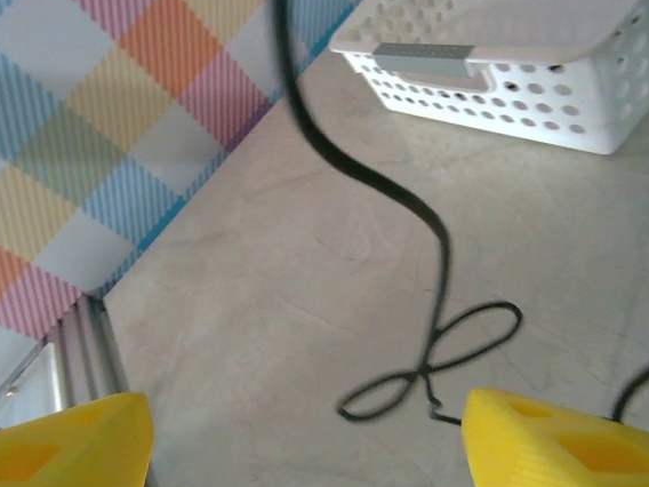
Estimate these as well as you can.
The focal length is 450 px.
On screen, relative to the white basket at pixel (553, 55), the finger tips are lower.
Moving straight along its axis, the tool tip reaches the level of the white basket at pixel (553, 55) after 15.2 cm.
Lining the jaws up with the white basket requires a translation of 11.4 cm to the right and 6.1 cm up.
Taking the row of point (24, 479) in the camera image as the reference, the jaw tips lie above it.
